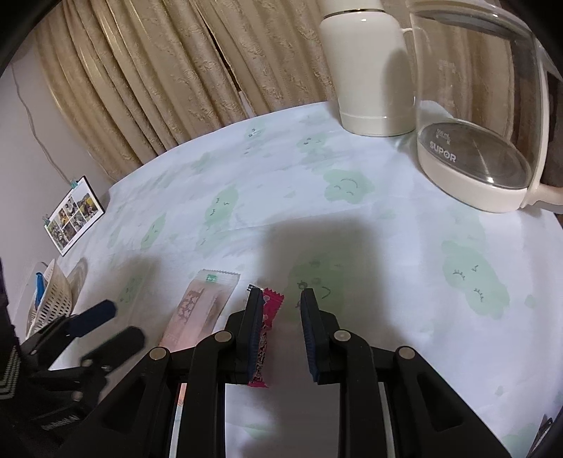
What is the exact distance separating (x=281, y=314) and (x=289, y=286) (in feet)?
0.074

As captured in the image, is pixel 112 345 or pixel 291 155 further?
pixel 291 155

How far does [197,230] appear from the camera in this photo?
0.799 feet

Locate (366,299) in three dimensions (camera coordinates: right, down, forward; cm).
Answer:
(5.6, 3.9, 12.9)

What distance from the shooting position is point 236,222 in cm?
22.7

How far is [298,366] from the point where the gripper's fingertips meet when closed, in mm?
44

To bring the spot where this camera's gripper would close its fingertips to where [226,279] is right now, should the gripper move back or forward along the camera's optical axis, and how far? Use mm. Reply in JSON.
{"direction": "forward", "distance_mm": 51}

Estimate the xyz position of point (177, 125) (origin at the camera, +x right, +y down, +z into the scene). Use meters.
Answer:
(-0.452, -0.506, 0.783)

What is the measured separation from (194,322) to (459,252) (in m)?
0.215

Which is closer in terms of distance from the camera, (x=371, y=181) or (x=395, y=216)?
(x=395, y=216)

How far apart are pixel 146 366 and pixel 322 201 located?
0.626 feet

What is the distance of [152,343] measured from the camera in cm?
15.8

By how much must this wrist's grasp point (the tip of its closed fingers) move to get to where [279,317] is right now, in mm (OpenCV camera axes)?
(-1, 17, 14)

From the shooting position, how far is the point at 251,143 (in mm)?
361

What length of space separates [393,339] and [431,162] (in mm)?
159

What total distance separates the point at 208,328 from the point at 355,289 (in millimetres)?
113

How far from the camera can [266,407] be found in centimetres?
10.3

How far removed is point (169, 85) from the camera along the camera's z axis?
2.219ft

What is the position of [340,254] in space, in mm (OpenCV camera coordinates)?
(45, 11, 159)

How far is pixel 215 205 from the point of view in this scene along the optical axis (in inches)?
10.43

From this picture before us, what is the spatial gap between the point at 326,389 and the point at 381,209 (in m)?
0.146

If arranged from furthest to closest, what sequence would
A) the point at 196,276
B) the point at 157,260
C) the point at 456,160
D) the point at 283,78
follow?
the point at 283,78 → the point at 157,260 → the point at 196,276 → the point at 456,160

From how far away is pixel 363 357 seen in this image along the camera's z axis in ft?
0.208

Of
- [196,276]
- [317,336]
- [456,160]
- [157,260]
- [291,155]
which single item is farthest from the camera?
[291,155]

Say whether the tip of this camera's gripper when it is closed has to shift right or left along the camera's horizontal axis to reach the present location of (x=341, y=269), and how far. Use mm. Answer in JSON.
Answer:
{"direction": "right", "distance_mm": 43}

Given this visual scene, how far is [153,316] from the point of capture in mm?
179
